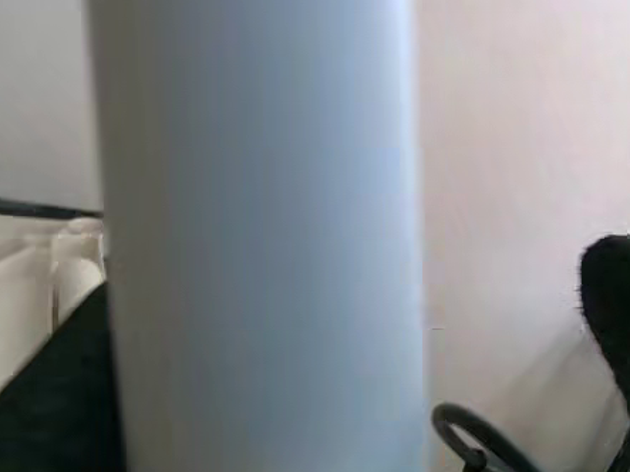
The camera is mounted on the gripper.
What is the true 3D distance from the surface at (232,339) to the leg at (255,231)?
0.9 cm
What distance separates the leg at (255,231) from the camera?
[A] 8.2 cm
[B] 13.4 cm
[C] 3.1 cm
[D] 5.0 cm
D
Distance of the surface at (204,51) from camera < 7 cm?
[A] Yes
[B] No
A
Report the depth value at the surface at (232,339).
[A] 5.0 cm
[B] 2.3 cm
A
Please report the distance between the lens and the surface at (262,88).
[A] 5.2 cm
[B] 8.4 cm
A
Find the distance between the surface at (208,84) and the camera.
[A] 5.3 cm
[B] 2.7 cm
A
